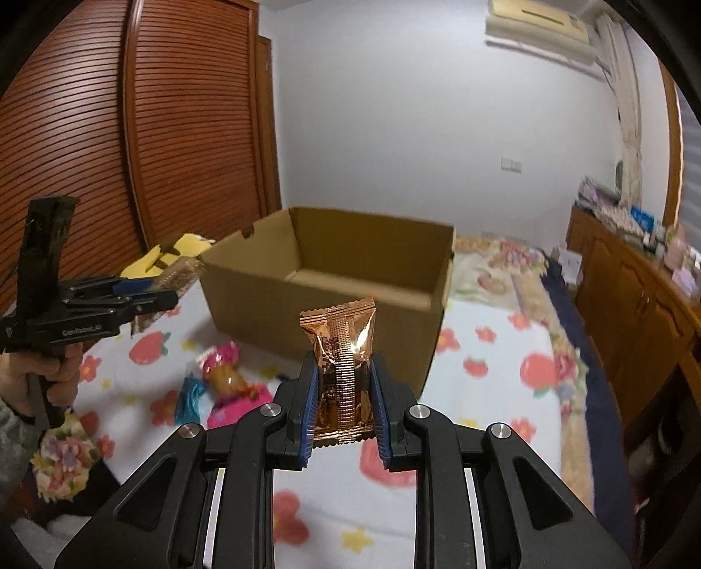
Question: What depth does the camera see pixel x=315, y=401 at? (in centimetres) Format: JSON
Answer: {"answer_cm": 9}

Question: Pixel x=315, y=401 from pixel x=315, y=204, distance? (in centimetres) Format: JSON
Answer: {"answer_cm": 240}

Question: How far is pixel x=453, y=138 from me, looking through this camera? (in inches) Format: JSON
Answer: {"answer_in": 65}

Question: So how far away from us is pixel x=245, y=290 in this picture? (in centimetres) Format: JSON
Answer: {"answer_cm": 29}

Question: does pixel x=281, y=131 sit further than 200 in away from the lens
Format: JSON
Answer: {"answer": false}

